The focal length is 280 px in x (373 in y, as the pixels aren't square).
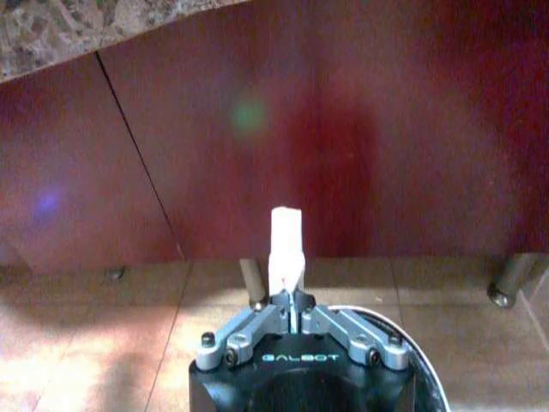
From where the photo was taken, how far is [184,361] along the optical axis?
74.5 cm
